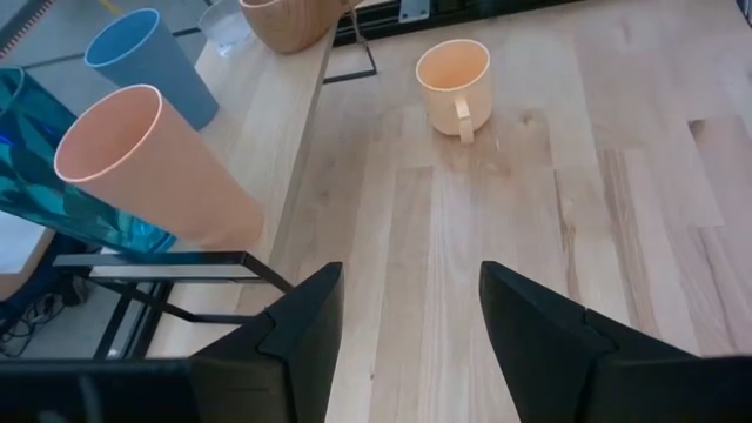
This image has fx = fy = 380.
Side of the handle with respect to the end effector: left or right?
right
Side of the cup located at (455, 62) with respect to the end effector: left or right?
right
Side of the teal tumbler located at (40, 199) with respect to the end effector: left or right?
left
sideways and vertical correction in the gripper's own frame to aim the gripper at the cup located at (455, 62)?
right 0.084 m, up 0.073 m
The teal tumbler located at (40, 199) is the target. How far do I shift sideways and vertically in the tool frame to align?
left 0.243 m, down 0.022 m
